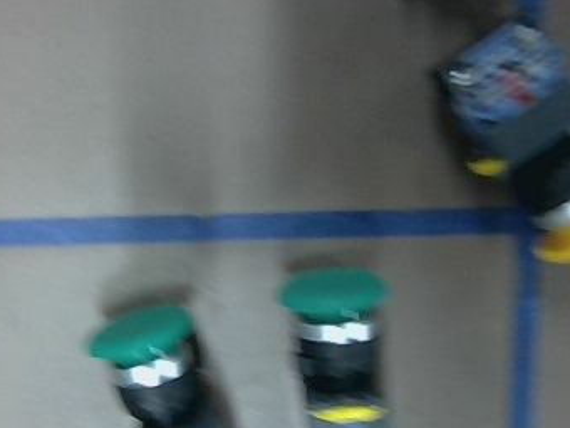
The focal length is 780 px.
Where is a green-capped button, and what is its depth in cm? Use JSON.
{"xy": [146, 334], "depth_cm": 26.3}
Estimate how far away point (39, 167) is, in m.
0.278
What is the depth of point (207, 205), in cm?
28.2
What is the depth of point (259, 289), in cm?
29.1
